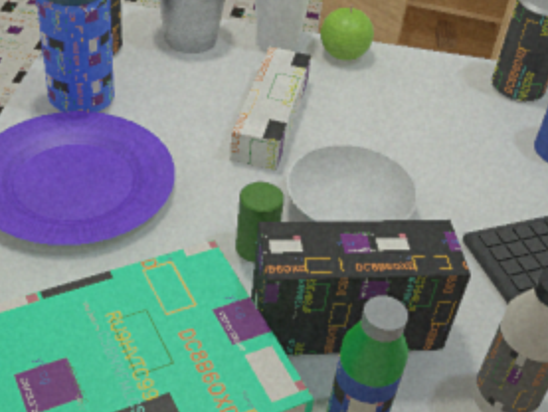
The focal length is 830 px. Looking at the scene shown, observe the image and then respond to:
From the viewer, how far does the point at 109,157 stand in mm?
859

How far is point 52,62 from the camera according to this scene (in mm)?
866

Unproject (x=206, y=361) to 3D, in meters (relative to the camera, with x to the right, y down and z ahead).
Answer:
(-0.050, 0.117, 0.620)

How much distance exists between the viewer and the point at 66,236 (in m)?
0.76

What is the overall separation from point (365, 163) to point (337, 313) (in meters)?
0.24

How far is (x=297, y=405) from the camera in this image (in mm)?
600

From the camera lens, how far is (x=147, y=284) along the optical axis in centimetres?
67.1

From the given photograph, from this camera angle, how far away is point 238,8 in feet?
8.90

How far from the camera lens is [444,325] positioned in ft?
2.28

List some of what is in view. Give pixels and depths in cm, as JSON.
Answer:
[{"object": "bottle", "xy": [529, 349], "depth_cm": 60.7}, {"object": "cup", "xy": [277, 8], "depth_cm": 98.6}]

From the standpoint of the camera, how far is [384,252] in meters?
0.66

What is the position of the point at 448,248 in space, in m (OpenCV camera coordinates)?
(0.140, 0.034, 0.671)
